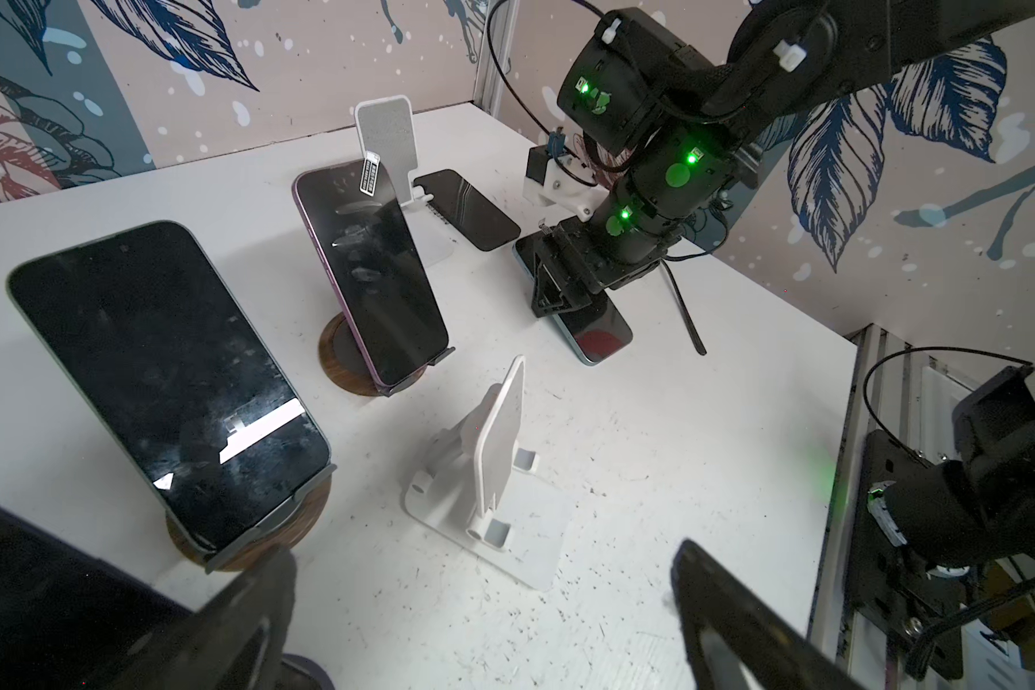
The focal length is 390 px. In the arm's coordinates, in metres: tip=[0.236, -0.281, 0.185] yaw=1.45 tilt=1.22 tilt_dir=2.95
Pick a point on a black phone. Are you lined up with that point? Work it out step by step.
Black phone: pixel (132, 310)
Going straight down, the gripper lands at: (418, 653)
Gap right in the image ≈ -0.154 m
Gap up in the image ≈ 0.106 m
Image right, in the arm's axes = (cos(yaw), sin(yaw)) = (cos(1.45), sin(1.45)) = (0.121, 0.993)
Image up, in the arm's axes = (-sin(yaw), cos(yaw)) = (-0.993, 0.121)
Move = gap right * image right + gap up * image up = -0.154 * (0.121, 0.993) + 0.106 * (-0.993, 0.121) = (-0.124, -0.140) m
Goal = tip + move = (0.236, -0.281) + (-0.124, -0.140) = (0.112, -0.421) m
Distance to move = sqrt((-0.124)^2 + (-0.140)^2) = 0.187 m
Lined up (within 0.02 m)? 0.187 >= 0.02, so no
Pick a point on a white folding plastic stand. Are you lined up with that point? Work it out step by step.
White folding plastic stand: pixel (385, 116)
Going straight down, the gripper lands at: (418, 653)
Gap right in the image ≈ -0.080 m
Gap up in the image ≈ 0.373 m
Image right, in the arm's axes = (cos(yaw), sin(yaw)) = (cos(1.45), sin(1.45)) = (0.121, 0.993)
Image up, in the arm's axes = (-sin(yaw), cos(yaw)) = (-0.993, 0.121)
Move = gap right * image right + gap up * image up = -0.080 * (0.121, 0.993) + 0.373 * (-0.993, 0.121) = (-0.380, -0.034) m
Goal = tip + move = (0.236, -0.281) + (-0.380, -0.034) = (-0.144, -0.315) m
Distance to move = sqrt((-0.380)^2 + (-0.034)^2) = 0.382 m
Lined up (within 0.02 m)? 0.382 >= 0.02, so no
